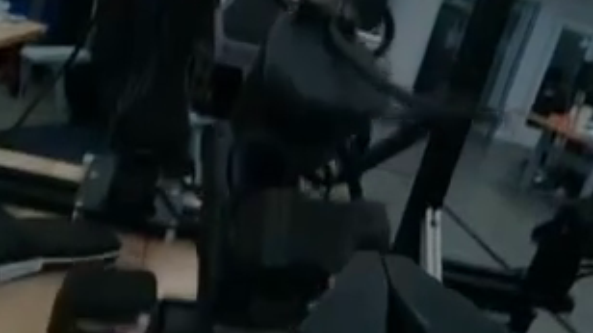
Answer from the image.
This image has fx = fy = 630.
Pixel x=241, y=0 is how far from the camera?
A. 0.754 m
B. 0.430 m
B

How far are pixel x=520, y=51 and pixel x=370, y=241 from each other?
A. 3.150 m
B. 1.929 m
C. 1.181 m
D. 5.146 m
D

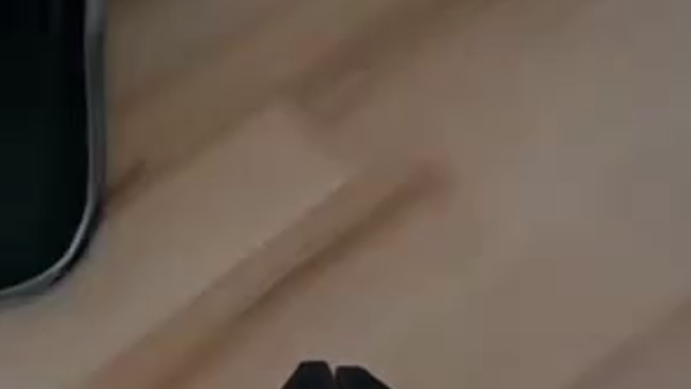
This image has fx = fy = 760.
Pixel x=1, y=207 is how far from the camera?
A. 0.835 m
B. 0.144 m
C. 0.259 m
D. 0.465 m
C

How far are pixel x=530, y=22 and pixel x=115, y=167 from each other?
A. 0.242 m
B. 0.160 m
B

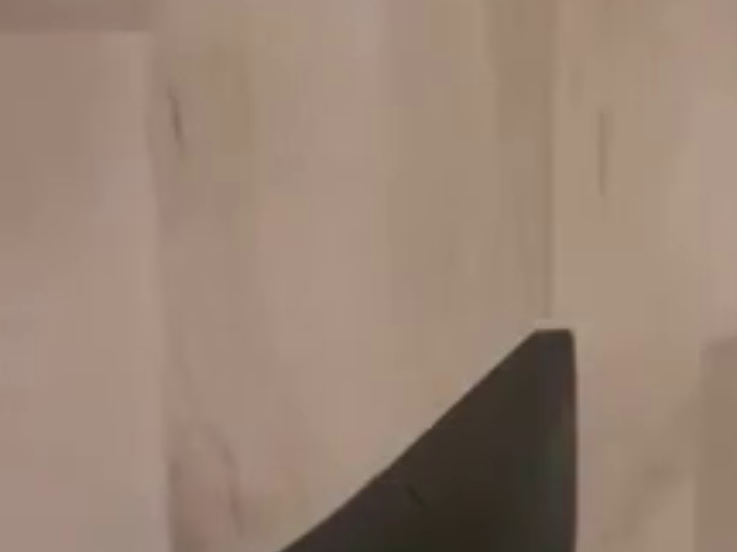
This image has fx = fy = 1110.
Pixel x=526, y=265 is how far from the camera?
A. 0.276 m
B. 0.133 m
A

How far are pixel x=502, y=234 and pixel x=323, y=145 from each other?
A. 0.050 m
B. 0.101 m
A

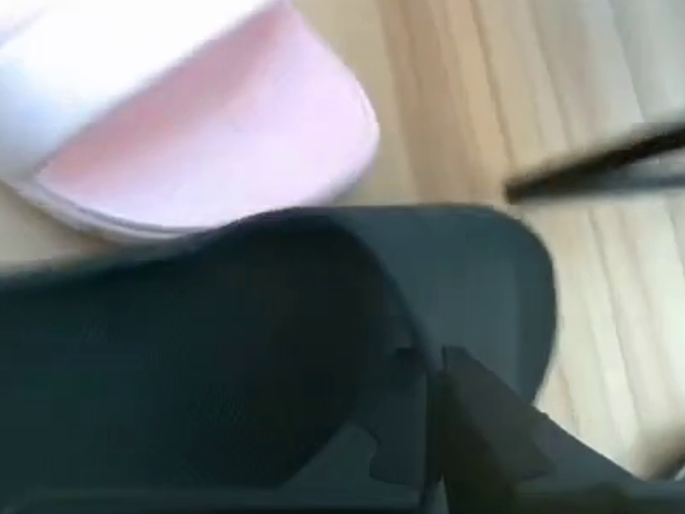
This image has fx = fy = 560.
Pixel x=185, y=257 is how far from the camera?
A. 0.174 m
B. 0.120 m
A

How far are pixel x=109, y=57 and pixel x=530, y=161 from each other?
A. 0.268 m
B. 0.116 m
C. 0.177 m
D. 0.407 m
C

